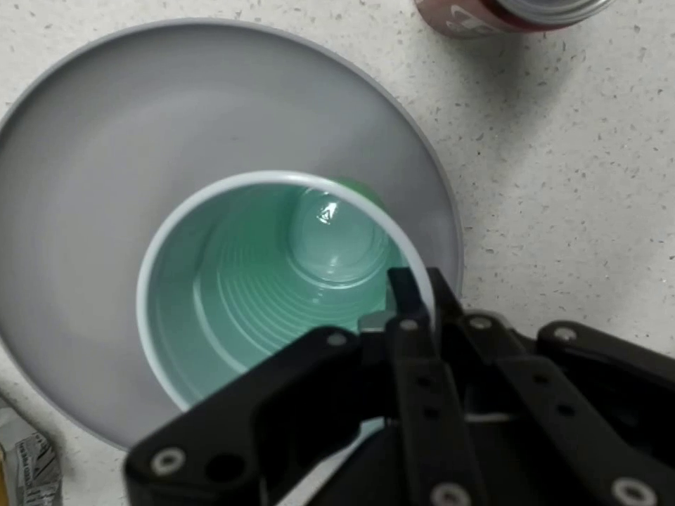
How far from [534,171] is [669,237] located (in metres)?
0.09

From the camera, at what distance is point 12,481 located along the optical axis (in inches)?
11.50

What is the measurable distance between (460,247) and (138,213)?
17.6cm

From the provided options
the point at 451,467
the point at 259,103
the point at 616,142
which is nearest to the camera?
the point at 451,467

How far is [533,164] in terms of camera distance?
282mm

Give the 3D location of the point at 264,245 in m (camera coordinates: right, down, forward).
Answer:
(-0.034, -0.003, 0.238)

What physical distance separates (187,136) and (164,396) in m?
0.16

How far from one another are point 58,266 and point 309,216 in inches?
5.83

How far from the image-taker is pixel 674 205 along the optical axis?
29.4 centimetres

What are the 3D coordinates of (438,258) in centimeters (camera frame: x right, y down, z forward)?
(5.6, 0.3, 28.6)

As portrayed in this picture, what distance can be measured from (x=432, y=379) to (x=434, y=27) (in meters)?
0.20

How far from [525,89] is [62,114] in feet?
0.77

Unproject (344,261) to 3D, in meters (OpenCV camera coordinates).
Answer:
(0.003, 0.004, 0.263)

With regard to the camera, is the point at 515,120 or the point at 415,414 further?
the point at 515,120

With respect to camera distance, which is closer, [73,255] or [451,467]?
[451,467]

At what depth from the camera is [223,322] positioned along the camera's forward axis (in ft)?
0.68

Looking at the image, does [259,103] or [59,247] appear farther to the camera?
[59,247]

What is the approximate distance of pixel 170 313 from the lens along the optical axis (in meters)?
0.18

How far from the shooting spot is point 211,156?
10.57 inches

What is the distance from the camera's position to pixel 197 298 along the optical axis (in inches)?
7.81

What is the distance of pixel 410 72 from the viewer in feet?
0.86

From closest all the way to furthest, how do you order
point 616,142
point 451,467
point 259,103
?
point 451,467 → point 259,103 → point 616,142

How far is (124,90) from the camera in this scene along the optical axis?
9.90 inches
